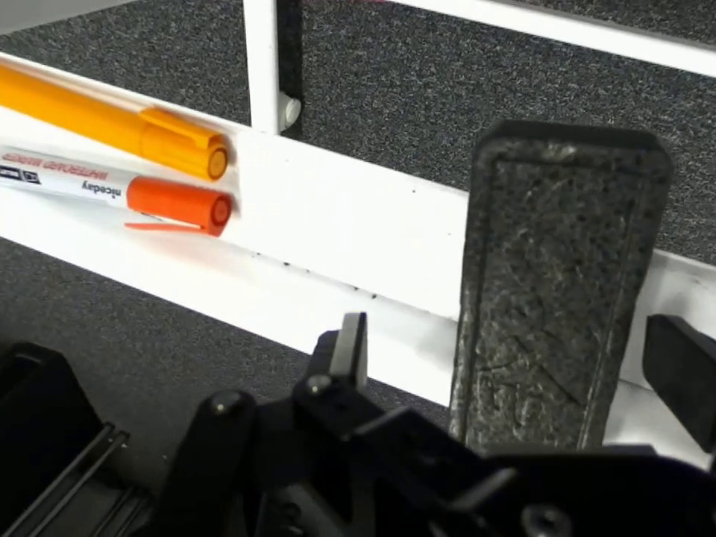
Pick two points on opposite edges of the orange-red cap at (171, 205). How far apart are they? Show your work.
Physical size ~ 4.5 cm
Edges: (127, 201), (231, 211)
Size in pixels = sqrt((231 - 127)**2 + (211 - 201)**2) = 104 px
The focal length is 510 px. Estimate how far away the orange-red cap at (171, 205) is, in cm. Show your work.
Distance = focal length * physical size / size in pixels = 510 * 4.5 / 104 = 22.1 cm
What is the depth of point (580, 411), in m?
0.16
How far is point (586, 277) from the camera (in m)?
0.14
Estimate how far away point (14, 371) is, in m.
2.20
